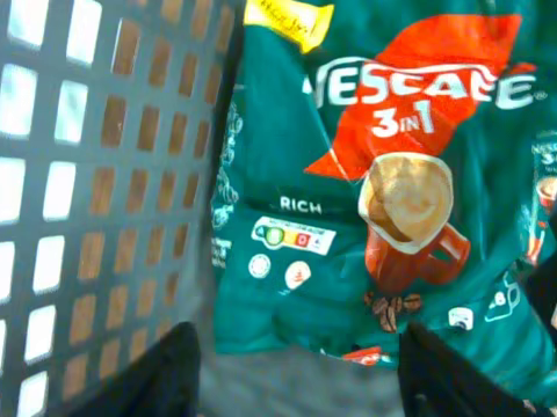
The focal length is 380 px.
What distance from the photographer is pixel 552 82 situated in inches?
6.28

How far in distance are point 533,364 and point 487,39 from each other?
0.505 ft

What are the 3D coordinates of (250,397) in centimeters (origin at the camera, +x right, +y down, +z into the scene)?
(-2.1, 14.6, 29.1)

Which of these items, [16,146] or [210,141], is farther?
[210,141]

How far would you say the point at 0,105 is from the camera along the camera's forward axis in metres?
0.157

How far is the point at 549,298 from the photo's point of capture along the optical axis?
0.611 ft

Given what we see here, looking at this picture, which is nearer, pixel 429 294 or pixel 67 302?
pixel 429 294

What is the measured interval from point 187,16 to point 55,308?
0.174 metres

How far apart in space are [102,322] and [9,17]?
0.158 metres

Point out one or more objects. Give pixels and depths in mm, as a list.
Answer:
- lattice walls [53,209]: 186 mm

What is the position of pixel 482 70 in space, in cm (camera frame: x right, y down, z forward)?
(9.4, -6.4, 16.5)

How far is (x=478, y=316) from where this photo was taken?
0.162 metres

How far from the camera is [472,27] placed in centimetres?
16.5

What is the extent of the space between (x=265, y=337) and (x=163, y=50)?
0.171 meters

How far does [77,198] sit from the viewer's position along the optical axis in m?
0.194

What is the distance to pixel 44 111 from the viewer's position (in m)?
0.171

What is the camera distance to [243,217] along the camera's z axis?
21.3 centimetres

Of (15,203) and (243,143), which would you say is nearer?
(15,203)
